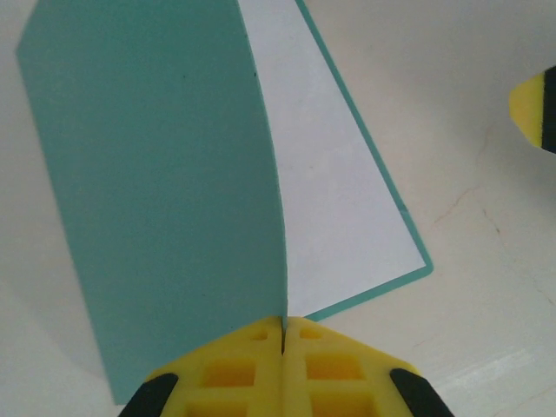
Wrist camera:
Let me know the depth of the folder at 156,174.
23.9 cm
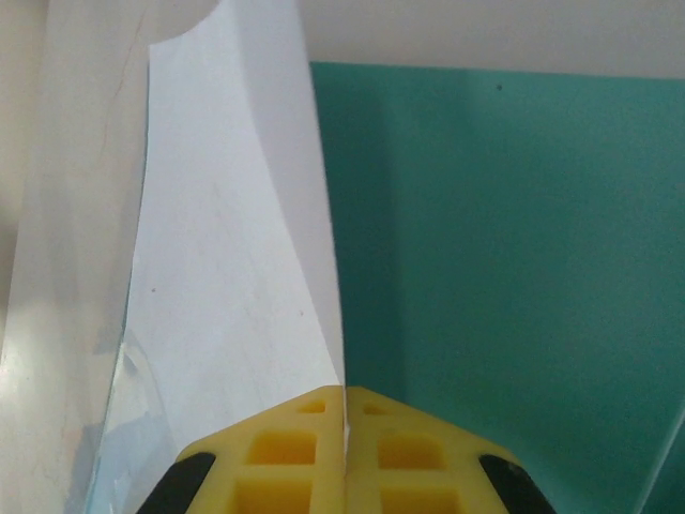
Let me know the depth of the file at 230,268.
17.1 cm
